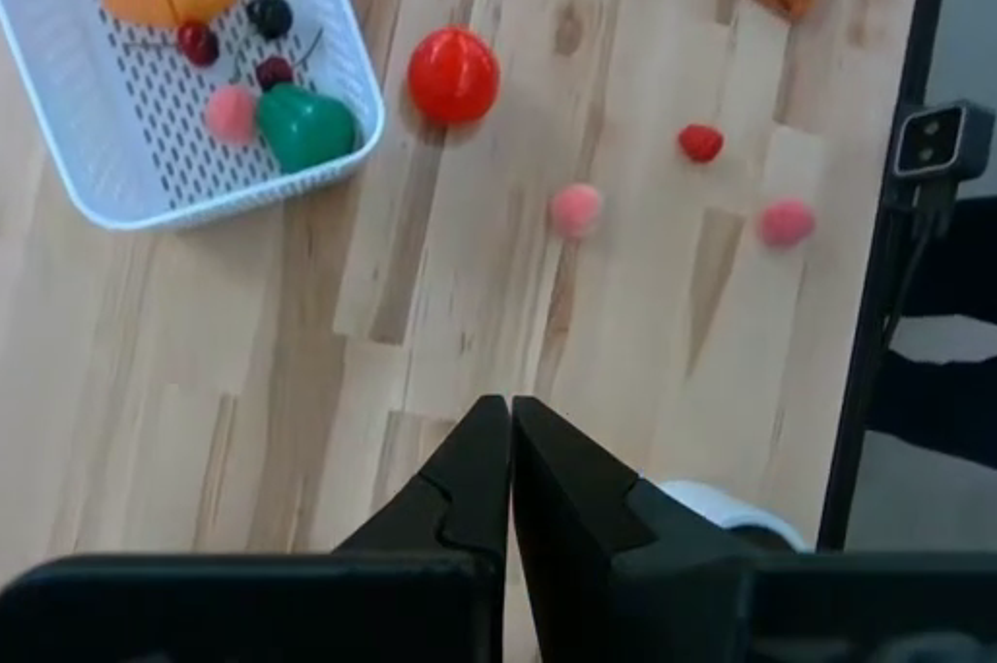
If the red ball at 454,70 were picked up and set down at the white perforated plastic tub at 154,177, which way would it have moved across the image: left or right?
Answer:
left
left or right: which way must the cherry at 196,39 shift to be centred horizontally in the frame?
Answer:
right
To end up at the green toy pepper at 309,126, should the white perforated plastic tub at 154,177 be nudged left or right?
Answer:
right
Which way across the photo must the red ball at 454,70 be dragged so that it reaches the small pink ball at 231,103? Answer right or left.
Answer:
left
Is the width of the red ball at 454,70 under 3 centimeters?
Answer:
no
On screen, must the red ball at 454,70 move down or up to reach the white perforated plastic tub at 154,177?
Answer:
down
